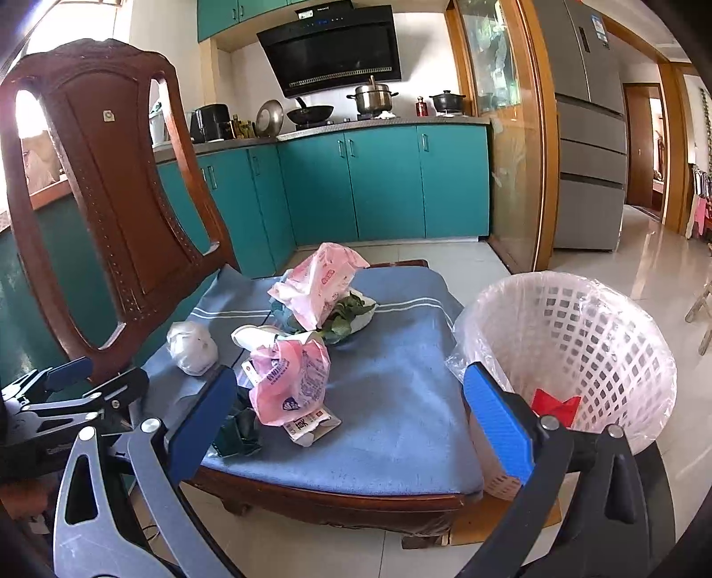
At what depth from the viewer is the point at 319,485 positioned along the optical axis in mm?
179

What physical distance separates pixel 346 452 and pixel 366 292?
10.37 inches

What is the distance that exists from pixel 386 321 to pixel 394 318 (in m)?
0.013

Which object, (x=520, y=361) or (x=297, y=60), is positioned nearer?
(x=520, y=361)

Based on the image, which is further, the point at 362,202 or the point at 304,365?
the point at 362,202

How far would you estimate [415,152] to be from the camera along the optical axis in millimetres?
1399

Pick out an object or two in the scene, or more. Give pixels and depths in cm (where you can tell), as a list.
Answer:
- red scrap (554, 405): 32.3 cm
- white lattice bin (574, 351): 31.7 cm
- pink bag (289, 377): 21.5 cm
- grey fridge (587, 133)

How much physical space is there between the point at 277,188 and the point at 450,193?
1029 mm

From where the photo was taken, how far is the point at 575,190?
115.0 cm

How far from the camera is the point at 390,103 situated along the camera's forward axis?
1483 mm

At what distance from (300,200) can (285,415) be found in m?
1.593

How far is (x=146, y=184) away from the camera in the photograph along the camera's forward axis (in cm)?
33.6

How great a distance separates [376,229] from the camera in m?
1.680

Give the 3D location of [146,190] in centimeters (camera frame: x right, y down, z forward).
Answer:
(-34.1, -16.2, 33.6)

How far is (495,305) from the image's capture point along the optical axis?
0.293 meters

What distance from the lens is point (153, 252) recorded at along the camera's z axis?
34.5 centimetres

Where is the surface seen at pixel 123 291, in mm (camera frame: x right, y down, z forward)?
(-316, 4, 280)

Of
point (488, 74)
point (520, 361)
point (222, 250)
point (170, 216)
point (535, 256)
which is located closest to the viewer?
point (520, 361)
